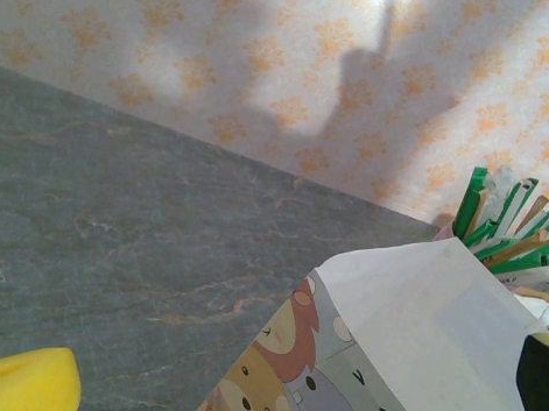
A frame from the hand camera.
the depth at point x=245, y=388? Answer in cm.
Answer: 22.7 centimetres
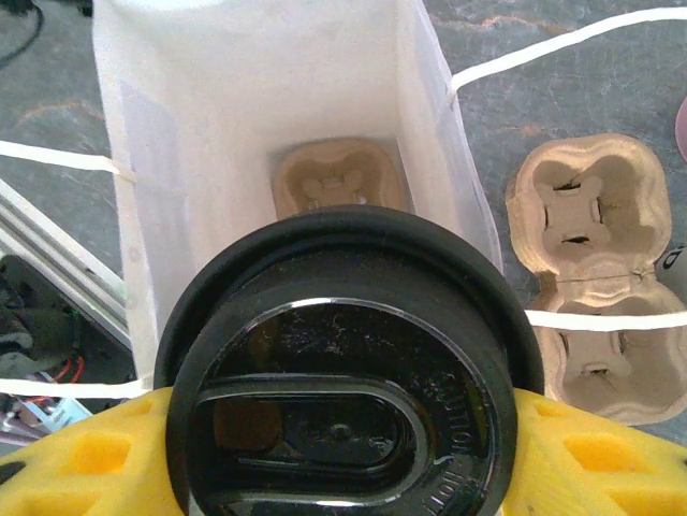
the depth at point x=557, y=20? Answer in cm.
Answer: 39.6 centimetres
